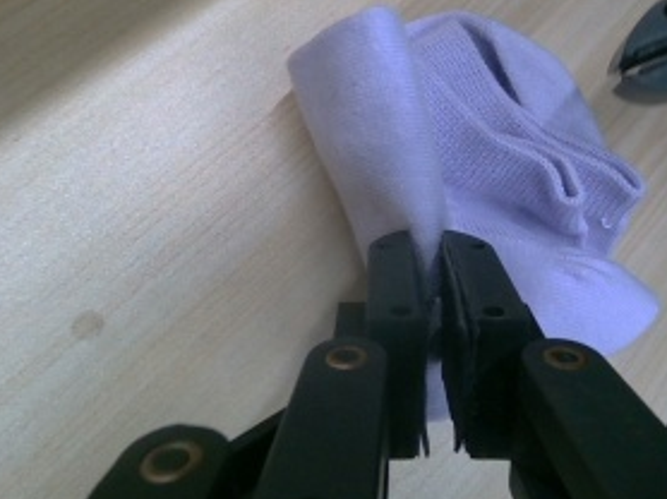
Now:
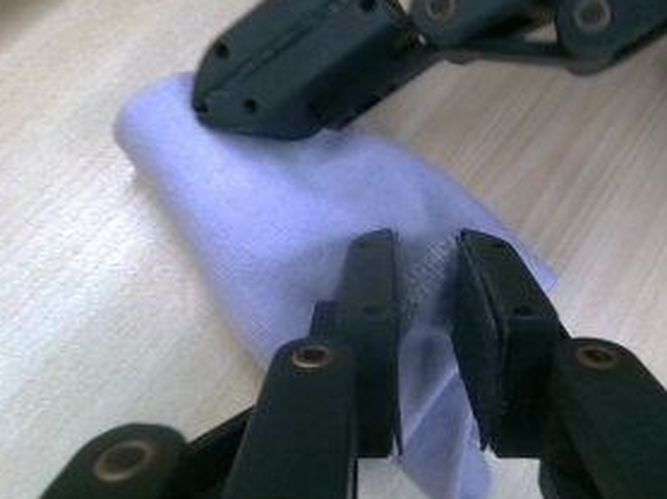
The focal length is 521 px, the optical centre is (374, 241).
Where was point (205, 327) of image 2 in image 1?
[342, 271]
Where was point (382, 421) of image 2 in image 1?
on the gripper
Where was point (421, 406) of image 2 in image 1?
hidden
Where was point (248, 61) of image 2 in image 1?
moved
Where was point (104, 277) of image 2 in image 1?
[269, 217]
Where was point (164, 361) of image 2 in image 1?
[309, 294]
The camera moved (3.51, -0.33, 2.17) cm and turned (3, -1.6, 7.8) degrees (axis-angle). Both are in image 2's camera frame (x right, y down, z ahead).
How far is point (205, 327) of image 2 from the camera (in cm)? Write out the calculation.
Match in image 1: (342, 271)
Lens distortion: small
With the camera's turn undone = (342, 271) rotated by (-3, 1.6, -7.8) degrees = (363, 301)
Shift in x = 363 − 205 = 158 px
Pixels from centre = 363 − 374 = -11 px
Depth = (focal length × move right − pixels from centre × move ahead) / shift = (521 × 3.51 − (-11) × 2.17) / 158 = (1828.71 − (-23.87)) / 158 = 1852.58 / 158 = 11.7 cm
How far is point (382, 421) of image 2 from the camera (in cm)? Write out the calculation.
Match in image 1: it moves with the camera, so can't triangulate
Estimated depth ≈ 6.6 cm
